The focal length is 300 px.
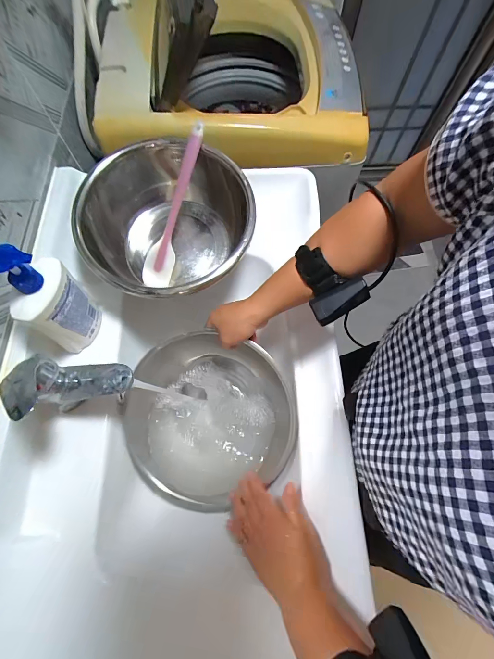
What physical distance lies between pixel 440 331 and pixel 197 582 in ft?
1.473

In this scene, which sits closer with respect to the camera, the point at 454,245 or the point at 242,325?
the point at 454,245

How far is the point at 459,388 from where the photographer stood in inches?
7.55

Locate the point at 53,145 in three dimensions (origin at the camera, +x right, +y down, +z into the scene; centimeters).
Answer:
(-35.5, -33.8, 55.3)

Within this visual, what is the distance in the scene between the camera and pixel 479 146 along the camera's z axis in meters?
0.208

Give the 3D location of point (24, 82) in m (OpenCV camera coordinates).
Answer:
(-0.356, -0.395, 0.484)

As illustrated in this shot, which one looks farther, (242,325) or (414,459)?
(242,325)

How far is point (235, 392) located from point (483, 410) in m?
0.391

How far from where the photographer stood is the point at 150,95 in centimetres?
58.7

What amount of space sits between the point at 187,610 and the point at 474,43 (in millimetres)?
1740

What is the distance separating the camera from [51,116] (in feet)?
1.794

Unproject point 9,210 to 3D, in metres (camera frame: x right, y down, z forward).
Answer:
(-0.349, -0.175, 0.444)

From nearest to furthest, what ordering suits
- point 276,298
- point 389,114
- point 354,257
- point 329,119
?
1. point 354,257
2. point 276,298
3. point 329,119
4. point 389,114

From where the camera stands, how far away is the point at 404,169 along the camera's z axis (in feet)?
1.016

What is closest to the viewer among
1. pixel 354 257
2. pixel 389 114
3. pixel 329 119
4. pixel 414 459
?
pixel 414 459

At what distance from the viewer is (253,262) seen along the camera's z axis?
0.554 m

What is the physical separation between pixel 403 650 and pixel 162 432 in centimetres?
38.6

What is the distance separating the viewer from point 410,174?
0.304m

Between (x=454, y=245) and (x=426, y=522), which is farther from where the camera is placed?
(x=454, y=245)

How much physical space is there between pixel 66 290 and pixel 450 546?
455 mm

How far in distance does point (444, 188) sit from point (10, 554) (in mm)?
601

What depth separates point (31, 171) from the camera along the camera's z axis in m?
0.493

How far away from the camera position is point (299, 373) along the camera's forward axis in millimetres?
478
